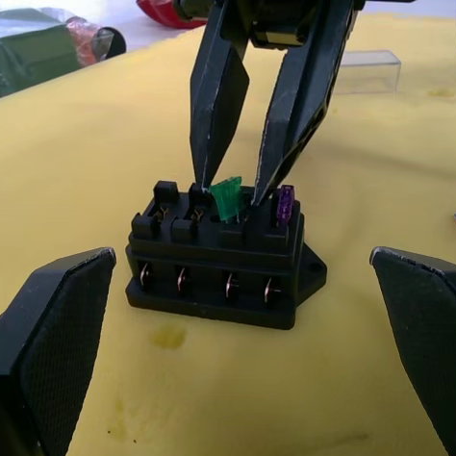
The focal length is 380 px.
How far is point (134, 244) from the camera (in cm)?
14.2
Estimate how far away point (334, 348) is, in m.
0.124
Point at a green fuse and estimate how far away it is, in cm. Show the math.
Pixel: (228, 192)
Endpoints: (224, 180), (237, 216)
Span in the image = sqrt((237 - 224)**2 + (216 - 180)**2) = 38 px
Real span ~ 1.3 cm
Distance from the camera = focal length * real span / span in the image = 380 * 1.3 / 38 = 13.0 cm
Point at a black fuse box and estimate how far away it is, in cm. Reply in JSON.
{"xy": [247, 271], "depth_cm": 13.1}
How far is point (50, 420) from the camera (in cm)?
6.4
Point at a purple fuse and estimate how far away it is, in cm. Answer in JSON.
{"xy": [288, 192], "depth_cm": 13.5}
